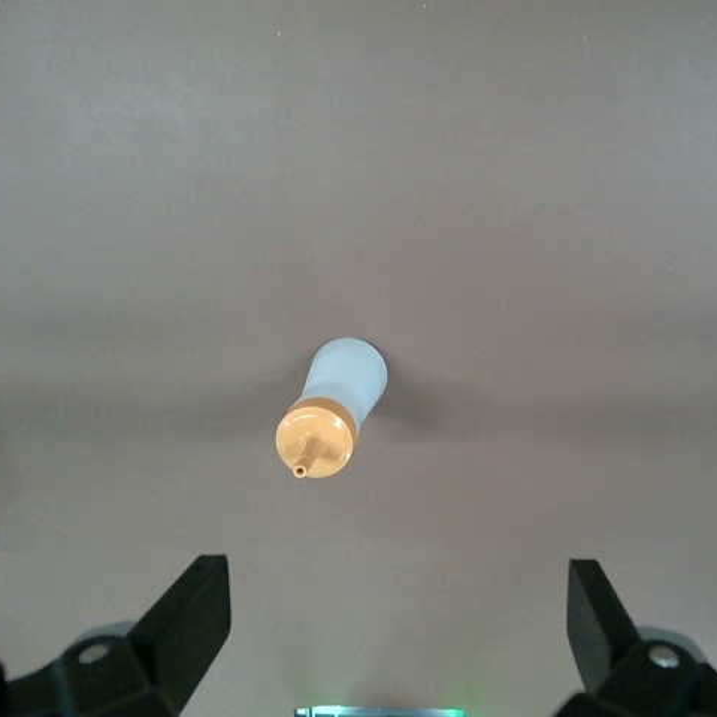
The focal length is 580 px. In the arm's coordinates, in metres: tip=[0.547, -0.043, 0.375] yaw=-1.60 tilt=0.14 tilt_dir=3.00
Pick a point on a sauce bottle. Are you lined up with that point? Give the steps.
Sauce bottle: at (333, 411)
Spot straight below the gripper: (431, 322)
Offset right in the picture: about -0.063 m
Offset up in the picture: about -0.032 m
Picture right, in the arm's axes = (cos(yaw), sin(yaw)) = (cos(-1.60), sin(-1.60)) = (-0.029, -1.000)
Picture up, in the arm's axes = (-sin(yaw), cos(yaw)) = (1.000, -0.029)
Move = offset right * picture right + offset up * picture up = -0.063 * (-0.029, -1.000) + (-0.032) * (1.000, -0.029) = (-0.030, 0.064) m
New position = tip + move = (0.547, -0.043) + (-0.030, 0.064) = (0.517, 0.021) m
Distance to move = sqrt((-0.030)^2 + 0.064^2) = 0.071 m
Lined up (within 0.02 m)? 0.071 >= 0.02, so no
